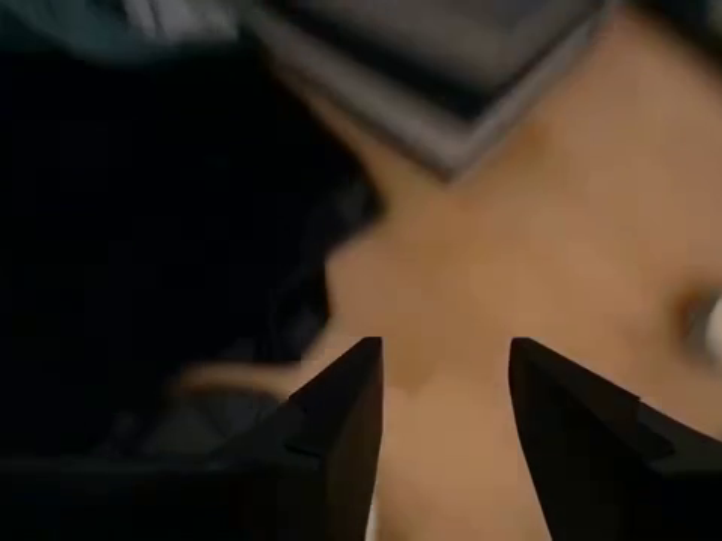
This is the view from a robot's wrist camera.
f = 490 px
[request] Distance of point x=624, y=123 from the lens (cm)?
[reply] Approx. 35.2 centimetres.
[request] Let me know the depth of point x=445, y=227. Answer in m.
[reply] Approx. 0.354 metres.
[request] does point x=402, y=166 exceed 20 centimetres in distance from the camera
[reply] Yep.
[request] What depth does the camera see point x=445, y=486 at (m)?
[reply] Approx. 0.334 metres.
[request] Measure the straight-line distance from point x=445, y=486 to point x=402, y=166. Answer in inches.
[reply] Approx. 9.1 inches.
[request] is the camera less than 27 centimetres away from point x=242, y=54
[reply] Nope.
